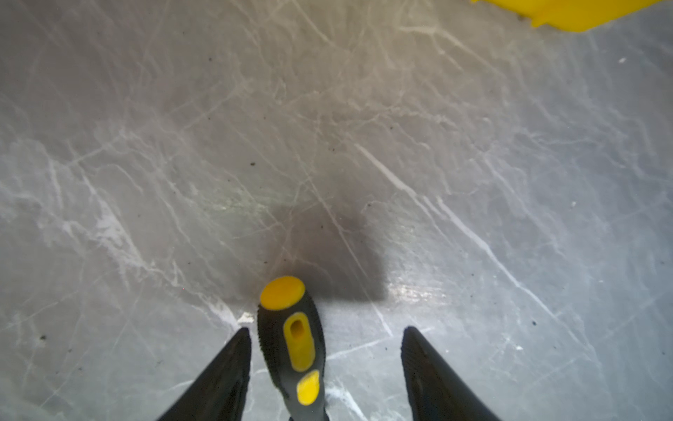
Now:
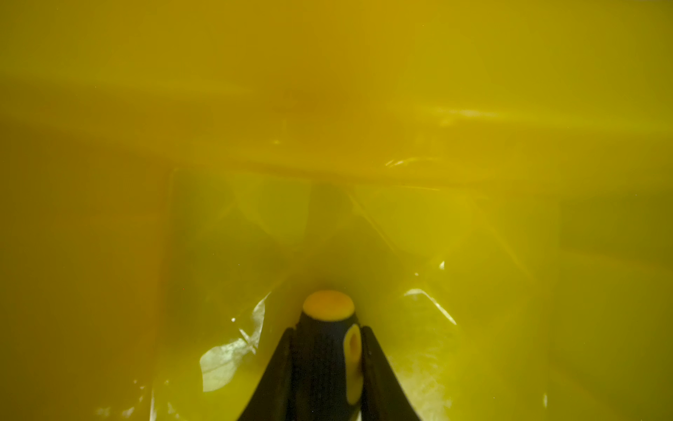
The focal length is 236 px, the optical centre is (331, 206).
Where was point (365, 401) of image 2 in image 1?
on the gripper
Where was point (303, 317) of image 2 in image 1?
moved
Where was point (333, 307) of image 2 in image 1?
moved
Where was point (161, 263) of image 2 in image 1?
out of view
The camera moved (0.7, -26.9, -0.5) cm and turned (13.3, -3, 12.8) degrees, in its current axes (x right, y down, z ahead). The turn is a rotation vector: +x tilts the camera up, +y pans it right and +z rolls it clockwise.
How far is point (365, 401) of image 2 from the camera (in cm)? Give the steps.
Same point in image 1: it moves with the camera, so can't triangulate
Estimated depth ≈ 6.3 cm
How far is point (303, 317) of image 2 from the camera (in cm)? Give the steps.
Same point in image 1: it moved, so can't triangulate
Estimated depth ≈ 7.9 cm
